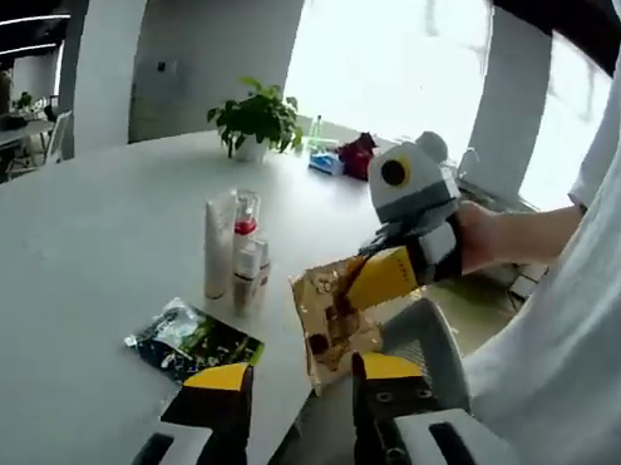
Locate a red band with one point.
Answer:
[245,226]

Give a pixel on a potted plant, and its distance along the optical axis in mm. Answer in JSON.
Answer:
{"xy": [252, 123], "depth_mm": 947}

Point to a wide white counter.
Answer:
(43, 298)

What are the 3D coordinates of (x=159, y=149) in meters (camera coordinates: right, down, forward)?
(-0.671, -0.379, 1.019)

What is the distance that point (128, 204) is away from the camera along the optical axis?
1.841 feet

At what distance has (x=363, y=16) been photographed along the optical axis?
183.0 cm

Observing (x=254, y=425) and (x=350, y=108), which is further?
(x=350, y=108)

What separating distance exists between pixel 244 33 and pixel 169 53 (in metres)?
1.102

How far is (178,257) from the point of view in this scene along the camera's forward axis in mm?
454

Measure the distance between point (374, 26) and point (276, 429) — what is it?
2.723 metres

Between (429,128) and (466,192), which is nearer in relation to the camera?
(466,192)

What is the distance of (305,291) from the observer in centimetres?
14.0

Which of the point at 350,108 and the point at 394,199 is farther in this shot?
the point at 350,108

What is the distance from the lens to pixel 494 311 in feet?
6.185

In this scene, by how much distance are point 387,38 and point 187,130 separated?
244.0 centimetres

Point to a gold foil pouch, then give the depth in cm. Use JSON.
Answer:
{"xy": [334, 323], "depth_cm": 14.3}

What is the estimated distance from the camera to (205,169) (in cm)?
89.5

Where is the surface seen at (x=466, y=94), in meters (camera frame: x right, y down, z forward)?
(1.402, -1.203, 1.819)

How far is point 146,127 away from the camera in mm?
2901

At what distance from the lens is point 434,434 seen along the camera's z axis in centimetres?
4.6

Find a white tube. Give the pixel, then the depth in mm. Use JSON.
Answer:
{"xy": [216, 248], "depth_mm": 311}

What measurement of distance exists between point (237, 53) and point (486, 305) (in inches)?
136.49
